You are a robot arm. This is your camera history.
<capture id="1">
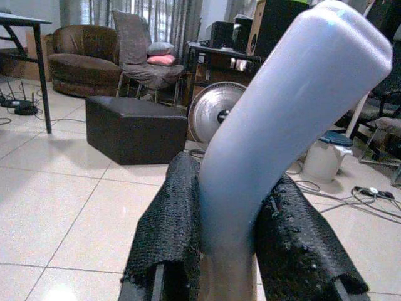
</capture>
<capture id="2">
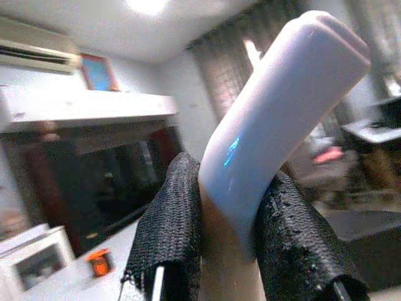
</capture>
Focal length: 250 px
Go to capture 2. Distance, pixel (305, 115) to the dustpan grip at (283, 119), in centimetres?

0.6 centimetres

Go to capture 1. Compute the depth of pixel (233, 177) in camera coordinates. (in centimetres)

Its depth is about 6.8 centimetres.

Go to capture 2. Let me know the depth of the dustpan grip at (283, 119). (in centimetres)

About 6.9 centimetres.

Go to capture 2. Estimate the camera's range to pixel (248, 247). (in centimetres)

Maybe 7.6 centimetres.

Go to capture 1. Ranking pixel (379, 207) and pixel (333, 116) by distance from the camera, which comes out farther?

I'd go with pixel (379, 207).

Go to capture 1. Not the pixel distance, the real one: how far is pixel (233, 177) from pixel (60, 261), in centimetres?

Somewhere around 91.2 centimetres.

